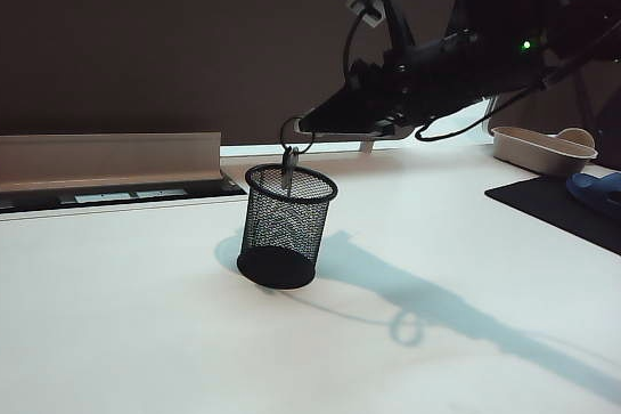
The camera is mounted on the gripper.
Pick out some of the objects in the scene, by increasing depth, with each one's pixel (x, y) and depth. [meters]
black mat: [547, 200], 0.856 m
beige oval dish: [542, 154], 0.963 m

